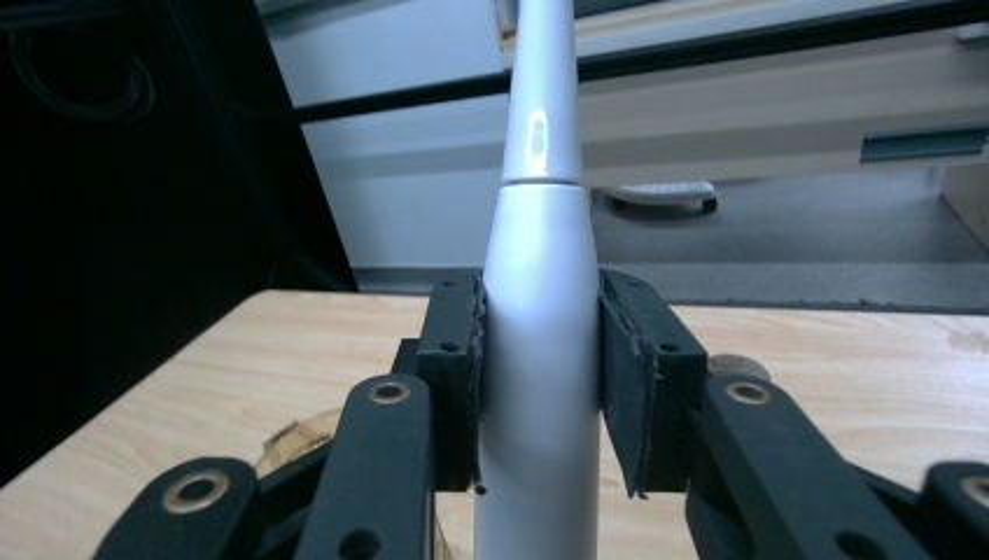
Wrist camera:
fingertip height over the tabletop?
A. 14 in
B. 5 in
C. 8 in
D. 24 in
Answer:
C. 8 in
